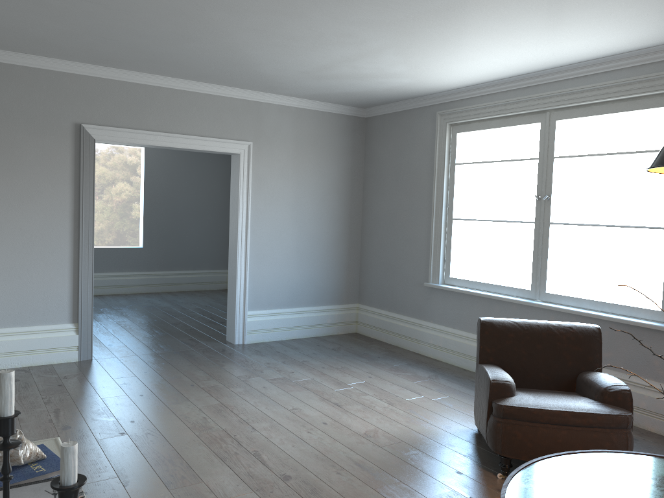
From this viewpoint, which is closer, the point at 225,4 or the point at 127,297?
the point at 225,4

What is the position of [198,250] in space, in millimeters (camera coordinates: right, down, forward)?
(-2371, 95, 10180)

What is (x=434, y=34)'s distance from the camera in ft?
13.0

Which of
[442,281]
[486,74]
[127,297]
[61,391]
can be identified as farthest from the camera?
[127,297]

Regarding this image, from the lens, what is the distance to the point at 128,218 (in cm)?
1177

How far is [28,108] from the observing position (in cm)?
505

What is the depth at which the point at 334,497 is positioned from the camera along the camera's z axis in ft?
9.85

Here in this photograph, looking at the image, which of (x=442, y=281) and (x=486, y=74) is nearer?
(x=486, y=74)

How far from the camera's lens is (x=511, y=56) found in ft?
14.6

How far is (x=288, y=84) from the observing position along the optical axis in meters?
5.76

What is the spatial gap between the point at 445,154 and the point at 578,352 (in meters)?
2.71

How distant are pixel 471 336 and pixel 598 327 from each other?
1.83m

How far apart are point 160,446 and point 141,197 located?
22.4 ft

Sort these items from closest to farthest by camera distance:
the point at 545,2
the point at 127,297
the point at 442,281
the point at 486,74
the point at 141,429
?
the point at 545,2 < the point at 141,429 < the point at 486,74 < the point at 442,281 < the point at 127,297

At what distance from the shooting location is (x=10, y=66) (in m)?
4.95

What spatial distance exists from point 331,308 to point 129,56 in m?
3.57

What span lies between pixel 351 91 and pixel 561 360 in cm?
345

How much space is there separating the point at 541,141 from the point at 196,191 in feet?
21.7

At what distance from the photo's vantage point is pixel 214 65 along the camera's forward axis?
16.7ft

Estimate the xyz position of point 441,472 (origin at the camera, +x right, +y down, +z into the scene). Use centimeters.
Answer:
(64, 132, 334)

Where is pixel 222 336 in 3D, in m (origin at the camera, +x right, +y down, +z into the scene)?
(-1.26, 1.05, 6.62)

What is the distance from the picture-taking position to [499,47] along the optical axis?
4219 mm
